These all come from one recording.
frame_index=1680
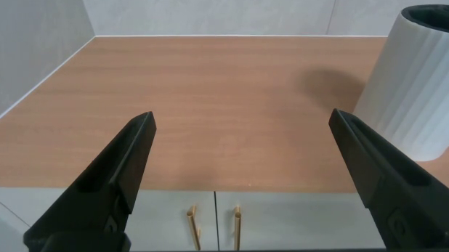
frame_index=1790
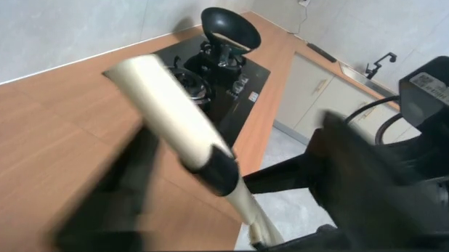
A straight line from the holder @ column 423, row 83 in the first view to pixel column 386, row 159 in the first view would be 26.5 centimetres long.
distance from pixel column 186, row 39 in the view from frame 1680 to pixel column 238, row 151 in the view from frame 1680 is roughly 49.8 centimetres
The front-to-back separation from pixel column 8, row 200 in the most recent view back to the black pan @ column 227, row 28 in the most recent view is 63.8 centimetres.
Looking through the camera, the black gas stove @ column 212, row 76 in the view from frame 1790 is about 86.4 centimetres away.
